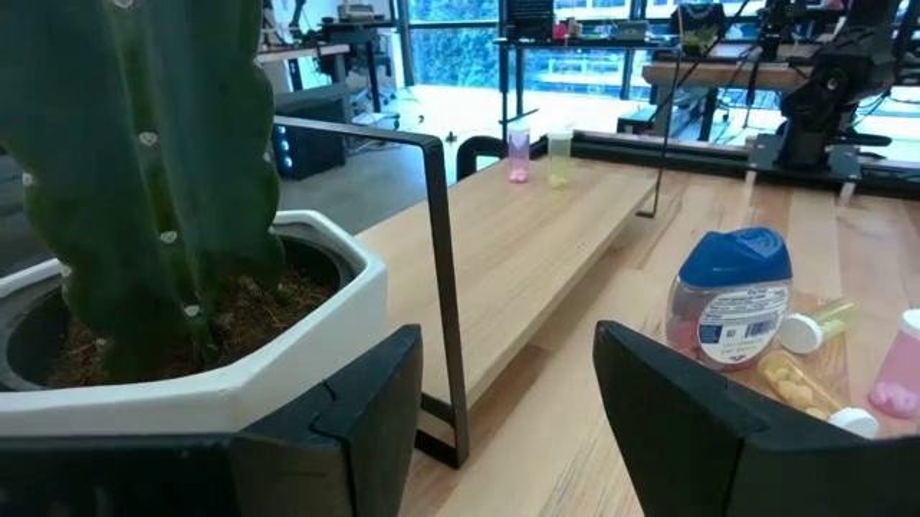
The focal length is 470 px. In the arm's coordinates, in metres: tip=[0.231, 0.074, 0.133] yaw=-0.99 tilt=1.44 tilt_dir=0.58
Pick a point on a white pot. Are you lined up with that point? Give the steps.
White pot: at (212, 401)
Going straight down, the gripper lands: below the picture
Offset right in the picture ≈ -0.074 m
Offset up in the picture ≈ -0.002 m
Picture right, in the arm's axes = (cos(yaw), sin(yaw)) = (cos(-0.99), sin(-0.99)) = (0.549, -0.836)
Picture up, in the arm's axes = (-sin(yaw), cos(yaw)) = (0.836, 0.549)
Move = offset right × picture right + offset up × picture up = -0.074 × (0.549, -0.836) + (-0.002) × (0.836, 0.549) = (-0.042, 0.061) m
Target = tip + move = (0.231, 0.074) + (-0.042, 0.061) = (0.189, 0.135) m
Length of the move = √((-0.042)² + 0.061²) = 0.074 m
Lined up (within 0.02 m)? 0.074 ≥ 0.02, so no
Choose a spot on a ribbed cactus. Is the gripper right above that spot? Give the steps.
Ribbed cactus: at (135, 91)
Going straight down, the gripper lands: below the picture
Offset right in the picture ≈ -0.089 m
Offset up in the picture ≈ 0.028 m
Picture right, in the arm's axes = (cos(yaw), sin(yaw)) = (cos(-0.99), sin(-0.99)) = (0.549, -0.836)
Picture up, in the arm's axes = (-sin(yaw), cos(yaw)) = (0.836, 0.549)
Move = offset right × picture right + offset up × picture up = -0.089 × (0.549, -0.836) + 0.028 × (0.836, 0.549) = (-0.025, 0.090) m
Target = tip + move = (0.231, 0.074) + (-0.025, 0.090) = (0.206, 0.164) m
Length of the move = √((-0.025)² + 0.090²) = 0.093 m
Lined up (within 0.02 m)? 0.093 ≥ 0.02, so no
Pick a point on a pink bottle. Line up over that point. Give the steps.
Pink bottle: at (896, 389)
Going straight down, the gripper lands: below the picture
Offset right in the picture ≈ 0.244 m
Offset up in the picture ≈ 0.122 m
Picture right, in the arm's axes = (cos(yaw), sin(yaw)) = (cos(-0.99), sin(-0.99)) = (0.549, -0.836)
Picture up, in the arm's axes = (-sin(yaw), cos(yaw)) = (0.836, 0.549)
Move = offset right × picture right + offset up × picture up = 0.244 × (0.549, -0.836) + 0.122 × (0.836, 0.549) = (0.236, -0.137) m
Target = tip + move = (0.231, 0.074) + (0.236, -0.137) = (0.467, -0.063) m
Length of the move = √(0.236² + (-0.137)²) = 0.273 m
Already lined up (within 0.02 m)? 0.273 ≥ 0.02, so no
